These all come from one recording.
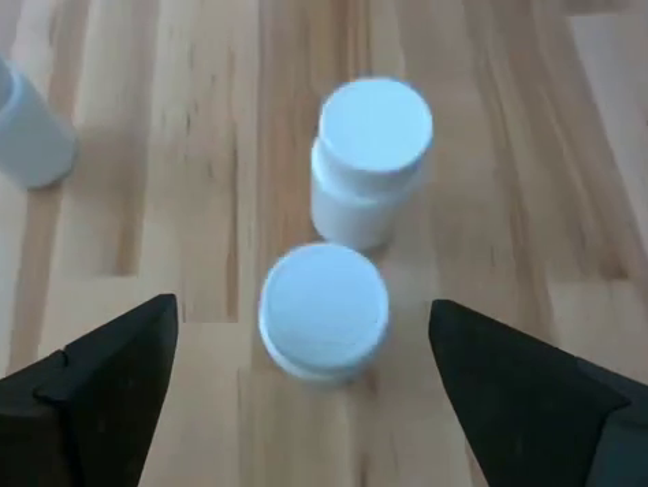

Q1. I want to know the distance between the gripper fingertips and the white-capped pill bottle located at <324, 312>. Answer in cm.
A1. 1.2 cm.

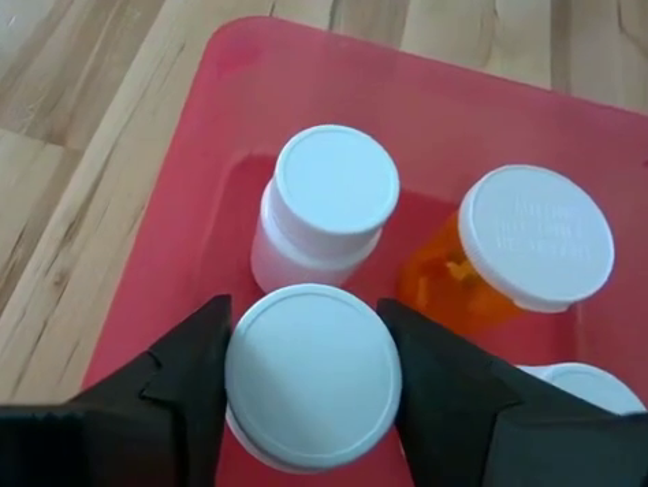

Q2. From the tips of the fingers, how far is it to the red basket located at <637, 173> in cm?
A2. 15.4 cm.

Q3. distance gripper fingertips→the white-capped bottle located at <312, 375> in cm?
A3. 2.4 cm.

